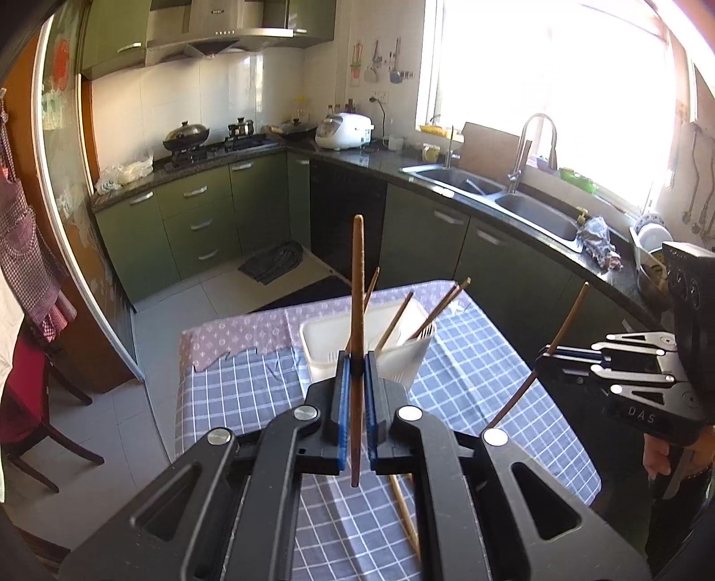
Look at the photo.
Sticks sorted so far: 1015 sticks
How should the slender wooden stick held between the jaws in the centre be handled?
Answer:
It should be gripped gently but securely so that it neither slips nor snaps.
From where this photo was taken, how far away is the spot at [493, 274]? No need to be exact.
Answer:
roughly 89 centimeters
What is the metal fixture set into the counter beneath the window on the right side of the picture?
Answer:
A kitchen sink
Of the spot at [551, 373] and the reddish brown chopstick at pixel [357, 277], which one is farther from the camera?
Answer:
the spot at [551, 373]
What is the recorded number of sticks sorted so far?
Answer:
The recorded number of sticks sorted so far is 1015 sticks.
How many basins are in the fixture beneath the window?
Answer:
There are two basins.
